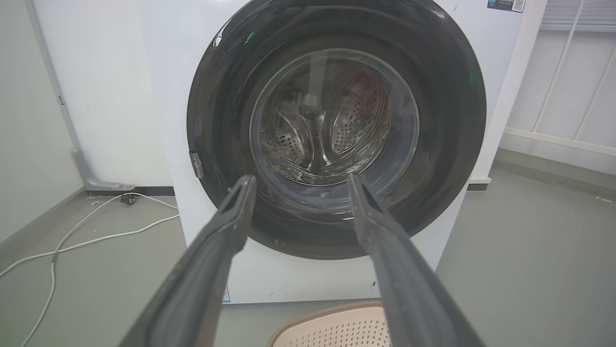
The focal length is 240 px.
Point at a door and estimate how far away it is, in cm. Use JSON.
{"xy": [217, 121], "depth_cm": 38.8}
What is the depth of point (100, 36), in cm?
82.7
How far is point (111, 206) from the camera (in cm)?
104.0
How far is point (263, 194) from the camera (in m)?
0.455
